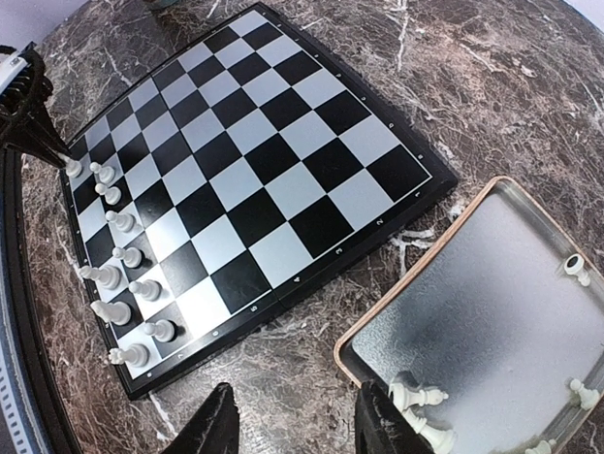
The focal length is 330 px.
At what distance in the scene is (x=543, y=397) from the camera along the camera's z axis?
0.537 feet

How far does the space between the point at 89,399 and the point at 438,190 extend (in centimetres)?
32.7

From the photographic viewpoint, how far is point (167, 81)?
0.287 meters

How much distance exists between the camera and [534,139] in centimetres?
21.6

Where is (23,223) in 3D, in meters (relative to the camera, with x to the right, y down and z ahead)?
(-0.335, -0.005, 0.303)

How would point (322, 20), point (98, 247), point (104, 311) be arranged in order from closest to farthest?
1. point (104, 311)
2. point (98, 247)
3. point (322, 20)

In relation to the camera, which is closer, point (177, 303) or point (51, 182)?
point (177, 303)

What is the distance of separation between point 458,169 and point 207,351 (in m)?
0.216

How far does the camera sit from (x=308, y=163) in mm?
228

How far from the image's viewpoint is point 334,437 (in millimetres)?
186

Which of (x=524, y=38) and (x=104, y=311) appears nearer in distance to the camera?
(x=104, y=311)

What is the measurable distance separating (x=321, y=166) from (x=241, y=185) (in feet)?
0.190

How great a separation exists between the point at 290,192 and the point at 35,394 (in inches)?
12.98

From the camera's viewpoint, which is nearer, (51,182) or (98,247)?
(98,247)

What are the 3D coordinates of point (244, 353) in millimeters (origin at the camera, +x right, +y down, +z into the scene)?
(-39, 86, 214)

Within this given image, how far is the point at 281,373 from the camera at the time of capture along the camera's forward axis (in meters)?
0.205

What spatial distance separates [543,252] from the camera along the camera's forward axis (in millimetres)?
192

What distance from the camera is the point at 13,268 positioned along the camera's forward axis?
28.7cm

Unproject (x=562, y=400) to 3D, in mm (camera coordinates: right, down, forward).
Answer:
(181, 119, 159)

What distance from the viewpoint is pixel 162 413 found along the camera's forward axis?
0.210 m

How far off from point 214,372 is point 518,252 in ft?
0.746

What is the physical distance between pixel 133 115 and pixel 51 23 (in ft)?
1.803

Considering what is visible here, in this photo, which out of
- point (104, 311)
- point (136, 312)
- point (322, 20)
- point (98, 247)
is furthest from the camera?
point (322, 20)
